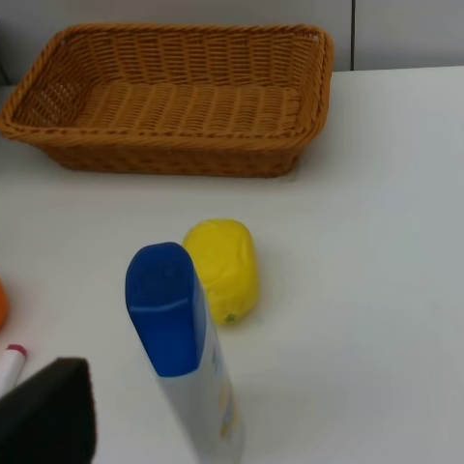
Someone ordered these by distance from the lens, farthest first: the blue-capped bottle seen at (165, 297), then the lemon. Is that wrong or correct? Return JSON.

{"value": "wrong"}

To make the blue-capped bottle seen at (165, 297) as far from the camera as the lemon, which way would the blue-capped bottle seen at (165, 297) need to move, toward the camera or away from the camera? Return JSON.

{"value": "away from the camera"}

